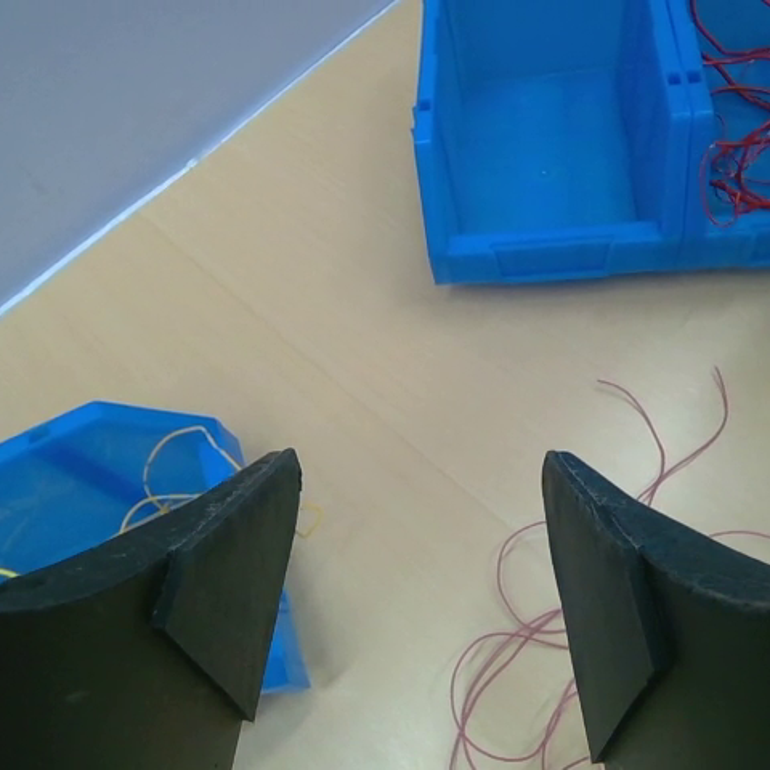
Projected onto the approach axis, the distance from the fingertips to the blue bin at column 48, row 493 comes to 84 mm.
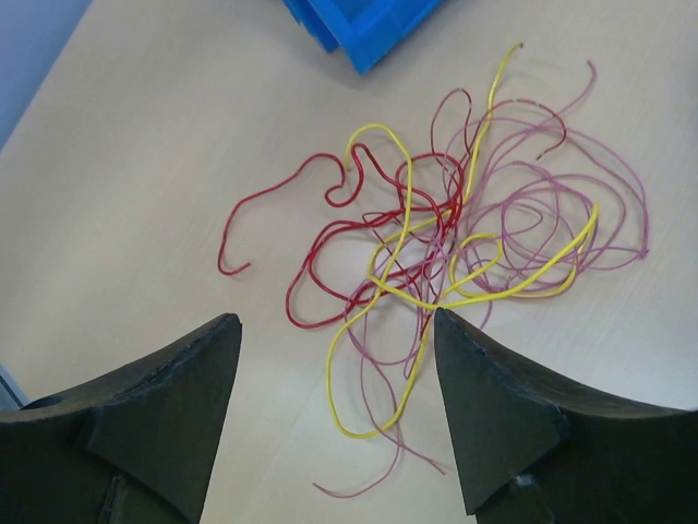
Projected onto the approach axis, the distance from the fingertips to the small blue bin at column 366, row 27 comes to 236 mm.
